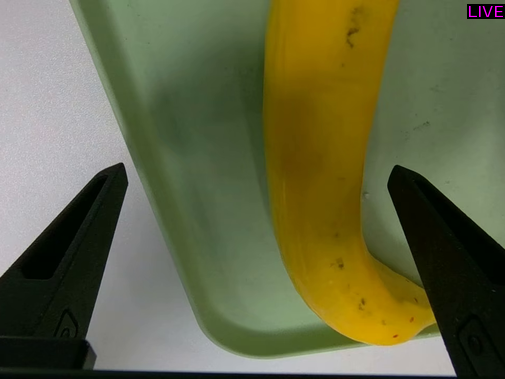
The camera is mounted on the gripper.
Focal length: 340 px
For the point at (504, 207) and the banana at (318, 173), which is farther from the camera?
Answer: The point at (504, 207).
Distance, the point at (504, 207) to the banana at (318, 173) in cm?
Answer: 10.4cm.
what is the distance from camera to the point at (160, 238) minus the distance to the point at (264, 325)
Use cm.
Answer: -2.7cm.
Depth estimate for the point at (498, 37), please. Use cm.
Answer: 12.7cm.
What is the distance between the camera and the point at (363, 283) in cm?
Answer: 13.2cm.
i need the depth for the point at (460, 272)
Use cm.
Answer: 8.2cm.
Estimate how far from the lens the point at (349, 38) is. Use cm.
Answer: 9.2cm.
